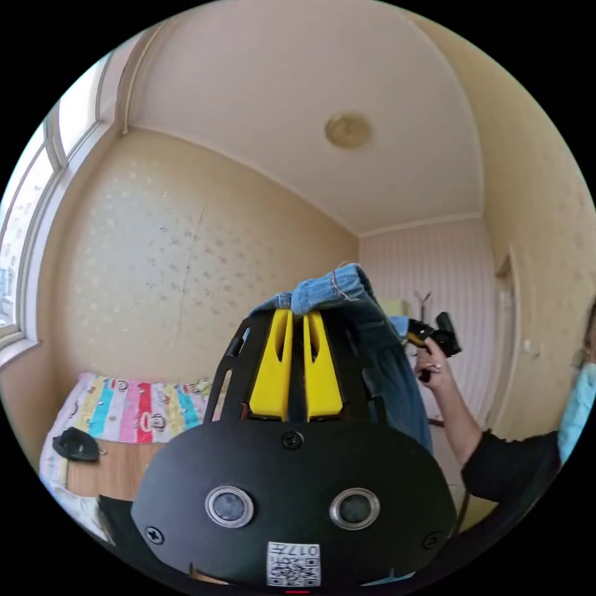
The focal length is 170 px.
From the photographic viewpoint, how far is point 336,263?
8.769ft

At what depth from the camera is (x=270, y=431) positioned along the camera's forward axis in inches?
1.89
